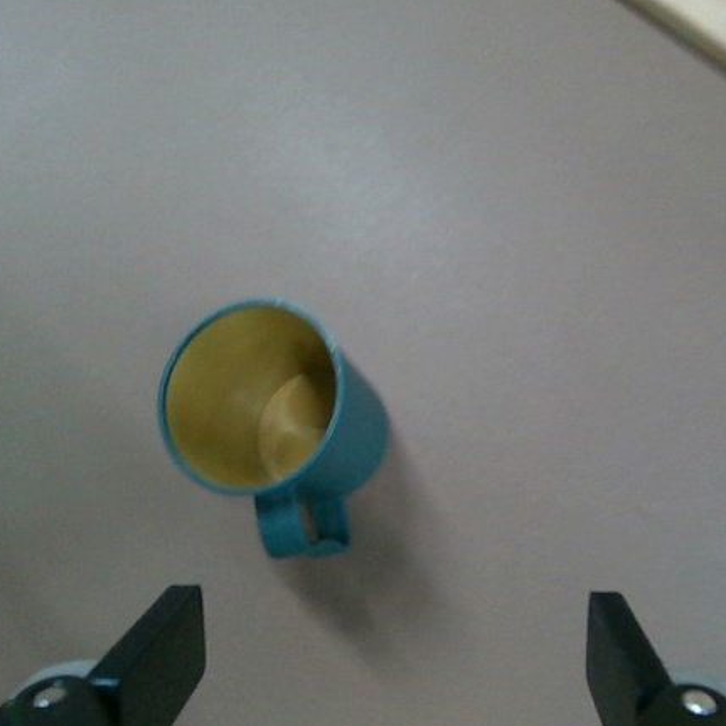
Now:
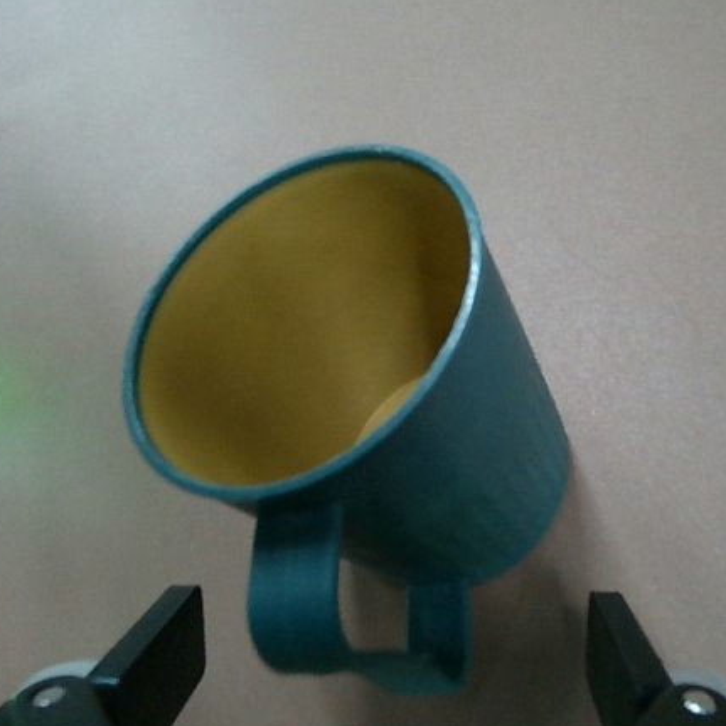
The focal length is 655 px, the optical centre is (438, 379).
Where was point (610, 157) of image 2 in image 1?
[396, 216]
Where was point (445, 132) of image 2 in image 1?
[280, 186]
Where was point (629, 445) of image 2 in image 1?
[420, 408]
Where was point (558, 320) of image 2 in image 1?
[374, 334]
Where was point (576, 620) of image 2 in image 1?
[402, 503]
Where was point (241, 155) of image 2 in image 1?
[112, 194]
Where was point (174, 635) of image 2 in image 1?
on the gripper
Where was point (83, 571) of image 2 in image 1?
[87, 527]
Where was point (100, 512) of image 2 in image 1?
[85, 488]
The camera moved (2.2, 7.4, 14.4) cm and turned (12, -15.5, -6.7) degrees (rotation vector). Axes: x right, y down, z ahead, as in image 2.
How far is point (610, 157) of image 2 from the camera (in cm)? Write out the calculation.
Same point in image 1: (396, 216)
Lens distortion: small
Without the rotation = (396, 216) rotated by (-12, 15.5, 6.7) degrees = (585, 362)
Shift in y = 362 - 157 = 205 px
Pixels from centre = 362 - 379 = -17 px
Depth = (focal length * move down - pixels from centre * move ahead) / shift = (655 * 7.4 - (-17) * 14.4) / 205 = (4847 - (-244.8)) / 205 = 5091.8 / 205 = 24.8 cm
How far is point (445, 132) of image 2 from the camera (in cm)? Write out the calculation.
Same point in image 1: (280, 186)
Lens distortion: small
Without the rotation = (280, 186) rotated by (-12, 15.5, 6.7) degrees = (477, 326)
Shift in y = 326 - 132 = 194 px
Pixels from centre = 326 - 379 = -53 px
Depth = (focal length * move down - pixels from centre * move ahead) / shift = (655 * 7.4 - (-53) * 14.4) / 194 = (4847 - (-763.2)) / 194 = 5610.2 / 194 = 28.9 cm
